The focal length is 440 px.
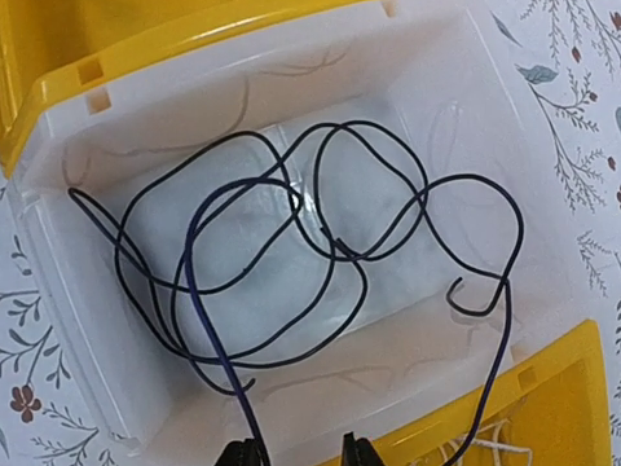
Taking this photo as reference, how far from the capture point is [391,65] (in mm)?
158

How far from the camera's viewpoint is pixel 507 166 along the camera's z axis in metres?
0.134

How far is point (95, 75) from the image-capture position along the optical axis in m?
0.105

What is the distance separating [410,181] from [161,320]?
0.125m

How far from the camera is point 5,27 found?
0.428 feet

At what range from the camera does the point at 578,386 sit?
132 mm

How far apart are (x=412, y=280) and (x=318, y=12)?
0.409 ft

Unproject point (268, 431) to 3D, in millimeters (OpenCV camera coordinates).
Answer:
(-13, 62, 129)

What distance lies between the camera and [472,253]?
18.0 cm

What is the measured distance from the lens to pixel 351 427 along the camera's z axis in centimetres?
11.5

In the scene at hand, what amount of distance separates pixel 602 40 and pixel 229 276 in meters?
0.272

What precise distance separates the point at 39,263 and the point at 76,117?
6.4 cm

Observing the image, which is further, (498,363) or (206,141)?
(206,141)

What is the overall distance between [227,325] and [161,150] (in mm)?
78

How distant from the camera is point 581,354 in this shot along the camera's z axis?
127 millimetres

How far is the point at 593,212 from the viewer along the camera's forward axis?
220mm

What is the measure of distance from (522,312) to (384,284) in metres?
0.071

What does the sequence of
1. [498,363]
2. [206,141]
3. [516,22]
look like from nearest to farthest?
[498,363], [206,141], [516,22]

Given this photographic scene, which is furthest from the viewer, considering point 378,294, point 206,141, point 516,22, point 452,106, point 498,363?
point 516,22

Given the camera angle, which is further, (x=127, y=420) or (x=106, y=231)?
(x=106, y=231)

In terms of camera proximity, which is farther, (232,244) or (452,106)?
(232,244)

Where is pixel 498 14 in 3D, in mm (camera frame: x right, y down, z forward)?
(108, -123, 214)

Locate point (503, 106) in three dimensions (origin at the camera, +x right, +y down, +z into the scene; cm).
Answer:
(6.1, -4.0, 12.7)
